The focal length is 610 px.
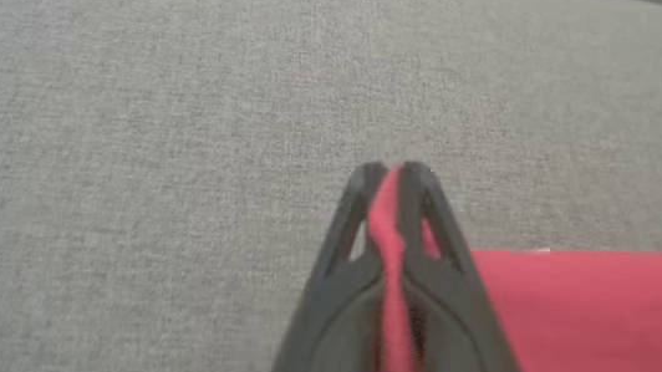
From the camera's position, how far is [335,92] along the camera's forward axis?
0.23 metres

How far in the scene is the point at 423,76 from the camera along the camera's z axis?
0.784 feet

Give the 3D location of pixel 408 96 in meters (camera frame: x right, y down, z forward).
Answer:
(0.030, -0.035, 0.230)

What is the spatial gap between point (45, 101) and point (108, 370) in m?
0.09

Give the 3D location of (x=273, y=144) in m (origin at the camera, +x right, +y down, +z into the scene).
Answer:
(-0.019, -0.014, 0.206)

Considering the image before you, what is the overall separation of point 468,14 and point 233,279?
16.8cm

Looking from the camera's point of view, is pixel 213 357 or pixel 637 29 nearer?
pixel 213 357

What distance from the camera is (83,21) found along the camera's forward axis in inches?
8.84

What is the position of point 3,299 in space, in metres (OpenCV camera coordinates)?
(-0.084, 0.029, 0.167)

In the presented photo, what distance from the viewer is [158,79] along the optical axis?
215mm

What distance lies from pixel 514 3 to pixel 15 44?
21.5cm

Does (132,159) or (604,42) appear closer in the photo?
(132,159)

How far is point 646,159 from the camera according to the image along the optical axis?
233 mm

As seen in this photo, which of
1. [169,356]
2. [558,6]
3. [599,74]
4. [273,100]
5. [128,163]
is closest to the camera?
[169,356]

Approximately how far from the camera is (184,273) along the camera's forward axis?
0.18 metres

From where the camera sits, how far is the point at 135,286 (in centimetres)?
17.4

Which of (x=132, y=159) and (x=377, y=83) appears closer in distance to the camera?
(x=132, y=159)

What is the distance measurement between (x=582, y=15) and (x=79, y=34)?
0.760 ft

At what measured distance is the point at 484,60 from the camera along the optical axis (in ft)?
0.83

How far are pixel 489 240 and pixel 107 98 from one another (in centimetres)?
13.5

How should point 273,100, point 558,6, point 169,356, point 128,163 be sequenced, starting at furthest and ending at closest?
point 558,6 → point 273,100 → point 128,163 → point 169,356

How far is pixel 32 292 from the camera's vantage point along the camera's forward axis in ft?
0.56

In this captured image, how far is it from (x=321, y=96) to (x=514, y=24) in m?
0.11
